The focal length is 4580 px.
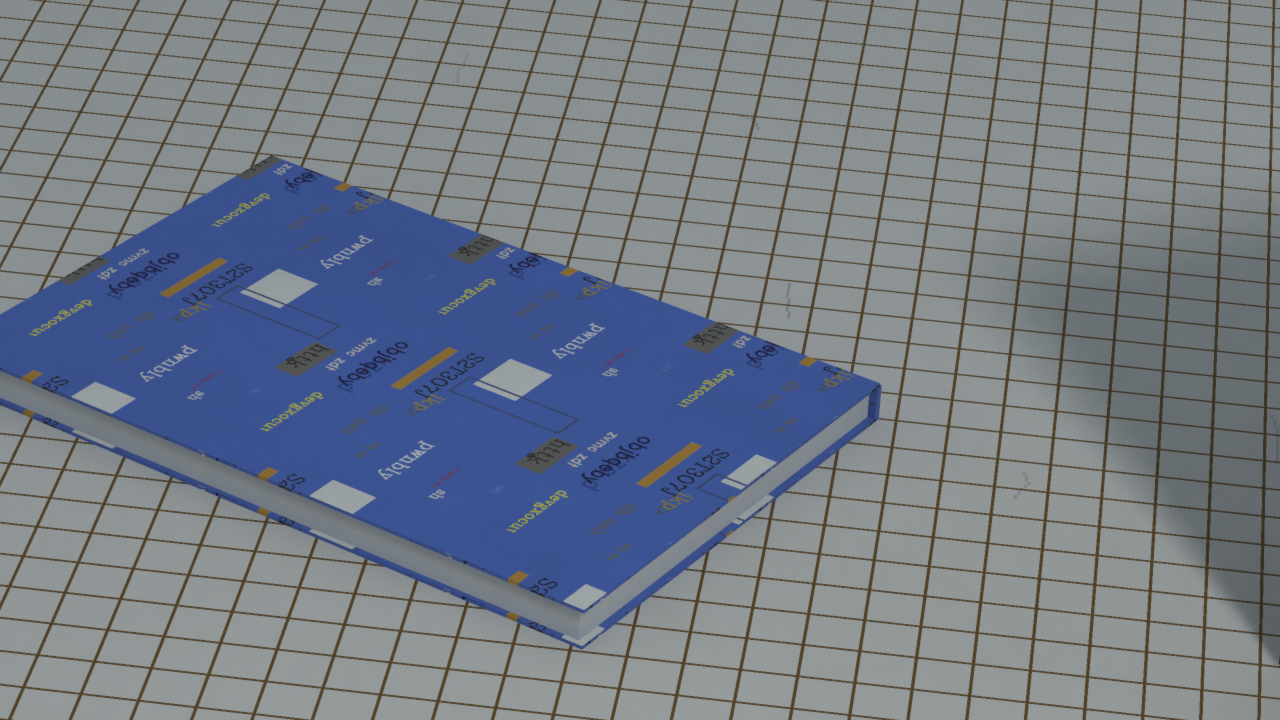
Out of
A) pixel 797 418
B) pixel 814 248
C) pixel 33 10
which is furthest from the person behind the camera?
pixel 33 10

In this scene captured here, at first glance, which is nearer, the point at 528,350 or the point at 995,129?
the point at 528,350

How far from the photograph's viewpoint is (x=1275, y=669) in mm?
1077

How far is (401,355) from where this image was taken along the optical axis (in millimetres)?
1161

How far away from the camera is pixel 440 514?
1097mm

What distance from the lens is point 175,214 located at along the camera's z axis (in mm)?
1219

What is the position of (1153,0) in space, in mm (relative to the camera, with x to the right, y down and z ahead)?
(156, -109, 1389)

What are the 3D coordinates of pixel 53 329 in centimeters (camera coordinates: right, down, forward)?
(-14.9, -0.8, 116.3)

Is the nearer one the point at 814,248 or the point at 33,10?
the point at 814,248

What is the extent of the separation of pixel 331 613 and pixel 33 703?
77mm

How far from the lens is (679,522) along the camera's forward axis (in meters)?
1.099

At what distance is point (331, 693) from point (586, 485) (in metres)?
0.097

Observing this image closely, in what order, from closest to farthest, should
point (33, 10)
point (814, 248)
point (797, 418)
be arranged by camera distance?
point (797, 418), point (814, 248), point (33, 10)

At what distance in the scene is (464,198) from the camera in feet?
4.127

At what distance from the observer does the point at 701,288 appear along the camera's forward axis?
1221mm

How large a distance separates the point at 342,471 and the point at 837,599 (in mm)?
124

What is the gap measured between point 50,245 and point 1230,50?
366mm

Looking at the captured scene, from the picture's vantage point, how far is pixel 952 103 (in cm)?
132.3

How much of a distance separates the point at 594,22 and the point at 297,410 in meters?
0.259

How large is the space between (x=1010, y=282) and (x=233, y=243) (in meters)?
0.209

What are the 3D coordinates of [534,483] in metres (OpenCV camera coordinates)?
(-0.026, 0.030, 1.111)

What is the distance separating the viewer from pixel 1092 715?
3.467 feet

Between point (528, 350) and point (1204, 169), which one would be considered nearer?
point (528, 350)
